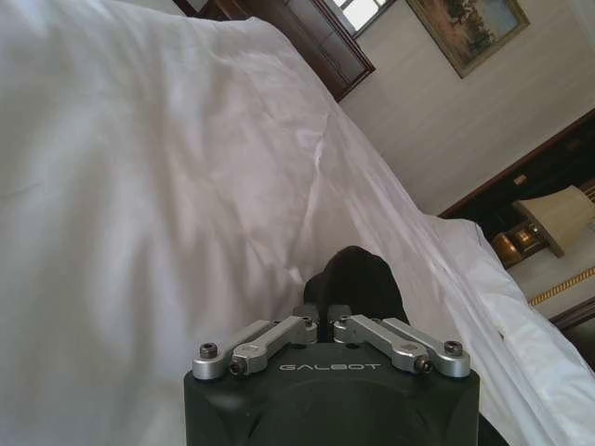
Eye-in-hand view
> The surface at 287,114 or the surface at 221,134: which one is farther away from the camera?
a: the surface at 221,134
b: the surface at 287,114
b: the surface at 287,114
> distance from camera to the surface at 442,66?
a: 41.6 cm
b: 157.7 cm
c: 81.0 cm
d: 306.9 cm
d: 306.9 cm
> camera to the surface at 138,66 distance pls
a: 13.6 cm
b: 9.1 cm
c: 20.3 cm
d: 30.3 cm
d: 30.3 cm
> Distance between the surface at 221,134 and the surface at 429,146 please
a: 334.7 cm
b: 1310.0 cm
c: 169.2 cm
d: 662.2 cm
a: 334.7 cm
> So how far away from us is the surface at 27,262 in this picture?
a: 12.0 cm
b: 18.0 cm
c: 26.9 cm
d: 8.0 cm
a: 12.0 cm
